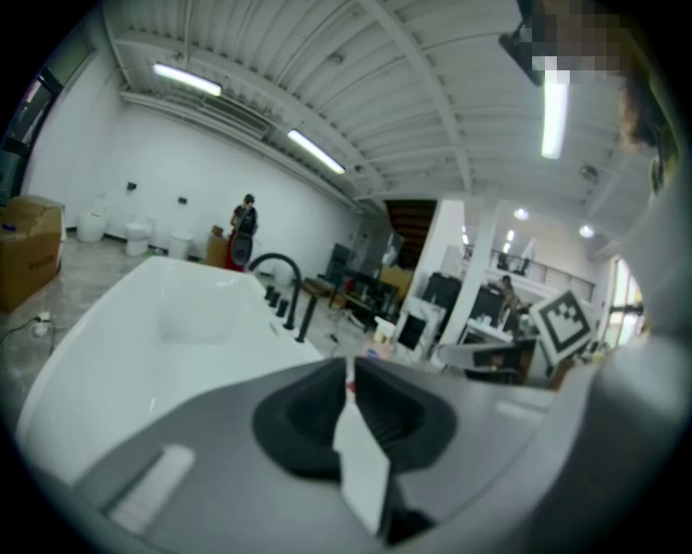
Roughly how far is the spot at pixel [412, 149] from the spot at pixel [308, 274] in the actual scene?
11.7 feet
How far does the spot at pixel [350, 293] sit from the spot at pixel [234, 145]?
12.4 feet
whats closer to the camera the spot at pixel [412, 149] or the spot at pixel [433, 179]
The spot at pixel [412, 149]
